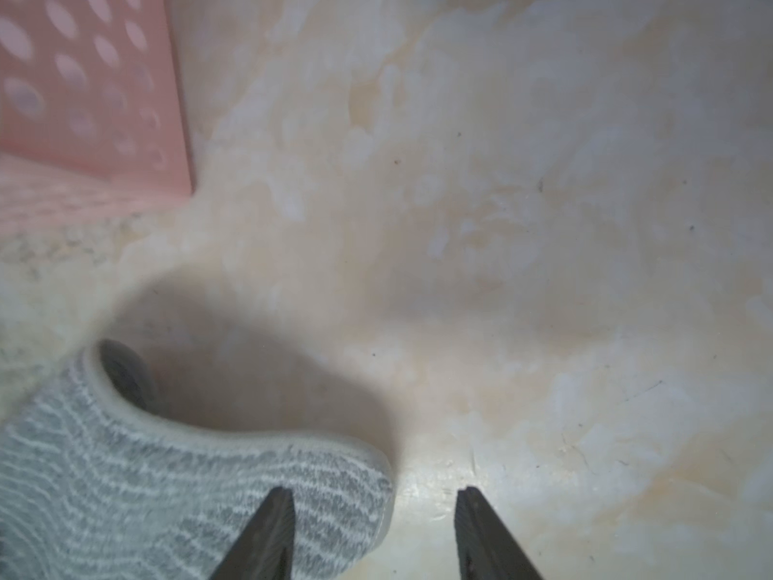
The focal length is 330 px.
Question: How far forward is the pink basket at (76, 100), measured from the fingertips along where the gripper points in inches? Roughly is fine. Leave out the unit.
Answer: 2

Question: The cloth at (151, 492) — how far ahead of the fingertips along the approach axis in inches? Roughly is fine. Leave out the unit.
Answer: 1

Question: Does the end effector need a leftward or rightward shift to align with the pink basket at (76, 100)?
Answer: left

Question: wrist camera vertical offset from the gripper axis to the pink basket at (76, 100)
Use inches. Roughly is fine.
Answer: up by 4

